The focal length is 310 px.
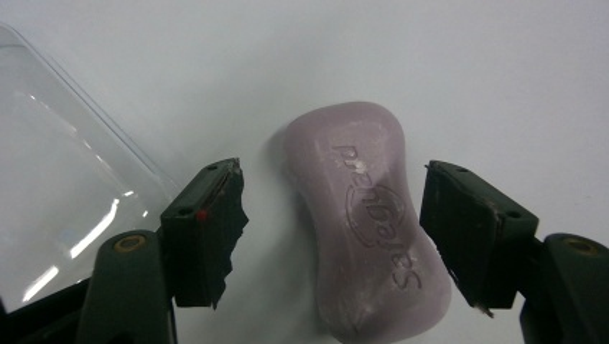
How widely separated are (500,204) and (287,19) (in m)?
0.138

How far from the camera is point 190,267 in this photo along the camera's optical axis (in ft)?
0.237

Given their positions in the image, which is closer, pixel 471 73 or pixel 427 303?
pixel 427 303

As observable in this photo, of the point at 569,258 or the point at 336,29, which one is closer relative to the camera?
the point at 569,258

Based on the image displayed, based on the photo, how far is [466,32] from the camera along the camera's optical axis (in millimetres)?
170

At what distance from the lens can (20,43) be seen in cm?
15.0

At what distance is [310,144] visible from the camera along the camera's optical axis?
11.8 cm

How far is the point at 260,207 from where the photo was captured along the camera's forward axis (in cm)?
14.2

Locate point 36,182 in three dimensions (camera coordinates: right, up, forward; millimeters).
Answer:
(-119, -5, 137)

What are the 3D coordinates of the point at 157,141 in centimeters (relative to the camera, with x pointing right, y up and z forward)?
(-6.9, 1.5, 14.5)

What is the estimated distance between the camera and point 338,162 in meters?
0.115

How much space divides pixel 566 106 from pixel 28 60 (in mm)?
273

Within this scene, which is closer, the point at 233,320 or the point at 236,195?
the point at 236,195

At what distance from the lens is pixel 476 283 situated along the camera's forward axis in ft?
0.244

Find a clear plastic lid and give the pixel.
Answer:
[58,178]

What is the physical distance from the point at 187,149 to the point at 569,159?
7.50 inches

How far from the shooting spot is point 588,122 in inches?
6.42

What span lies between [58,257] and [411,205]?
14.8 cm
